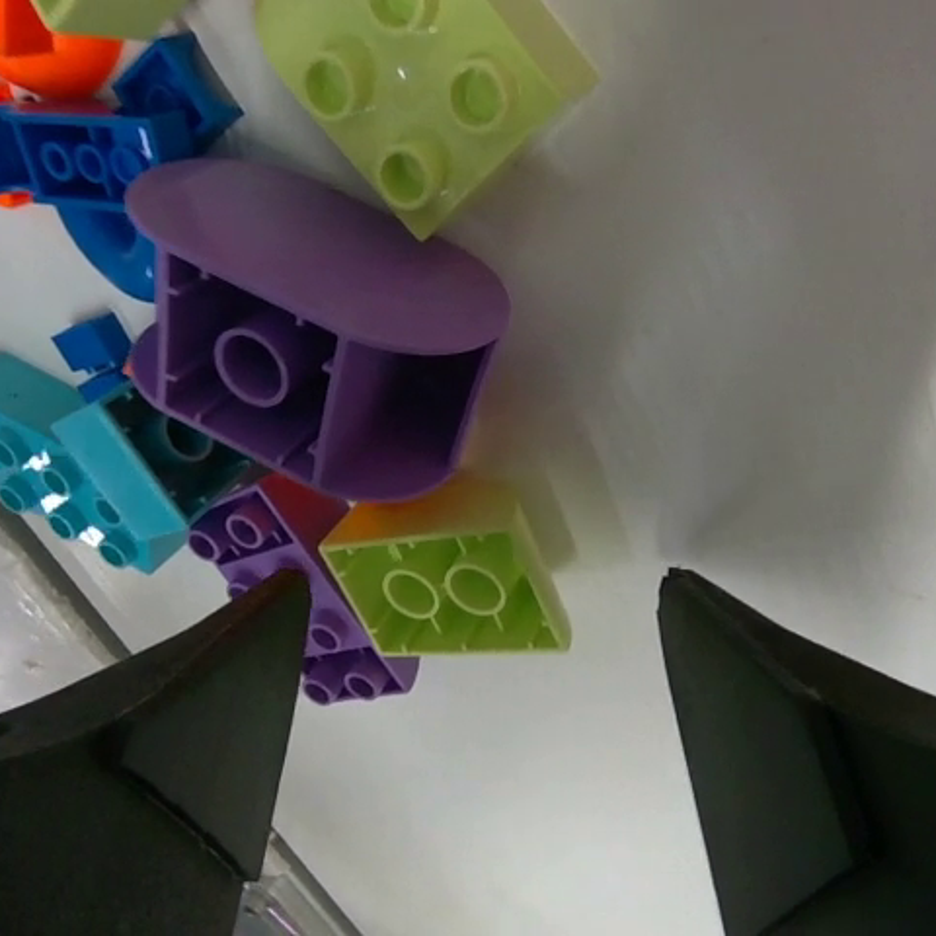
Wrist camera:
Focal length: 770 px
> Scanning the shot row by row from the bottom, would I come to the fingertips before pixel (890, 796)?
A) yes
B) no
B) no
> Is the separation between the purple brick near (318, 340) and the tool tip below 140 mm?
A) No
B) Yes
B) Yes
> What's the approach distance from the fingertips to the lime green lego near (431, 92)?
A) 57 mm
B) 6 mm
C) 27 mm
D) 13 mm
C) 27 mm
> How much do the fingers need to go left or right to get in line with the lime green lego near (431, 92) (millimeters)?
6 mm left
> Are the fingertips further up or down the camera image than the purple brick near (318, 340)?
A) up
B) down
B) down
